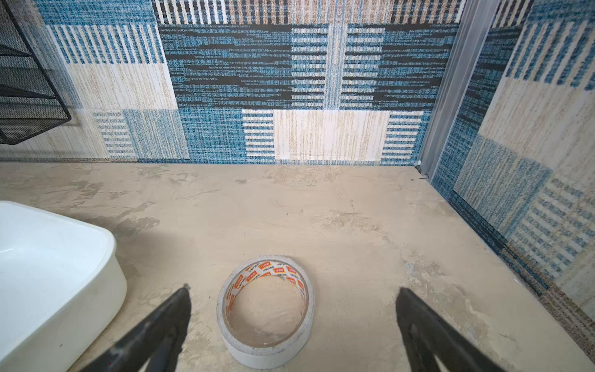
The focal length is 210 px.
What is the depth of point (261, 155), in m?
0.515
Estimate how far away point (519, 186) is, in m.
0.290
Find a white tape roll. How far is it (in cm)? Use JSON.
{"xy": [269, 357], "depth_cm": 17.0}
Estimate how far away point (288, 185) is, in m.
0.408
